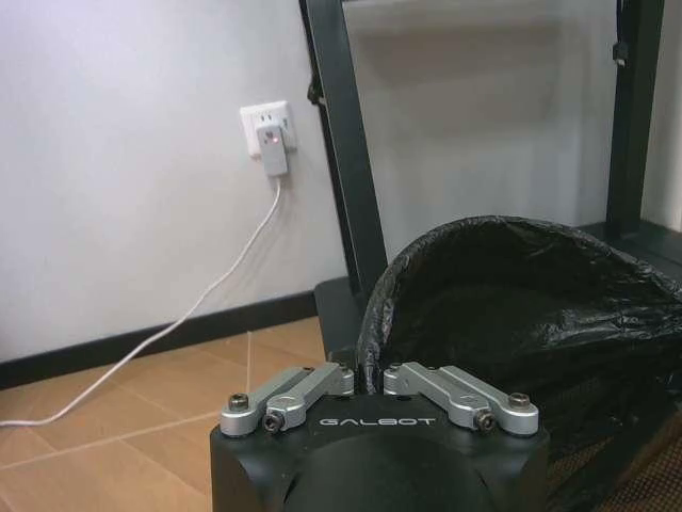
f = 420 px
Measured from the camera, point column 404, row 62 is seventy-five centimetres away.
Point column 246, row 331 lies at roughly eighty-nine centimetres from the camera.
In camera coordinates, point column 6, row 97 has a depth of sixty-six centimetres.
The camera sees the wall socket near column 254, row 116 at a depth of seventy-three centimetres.
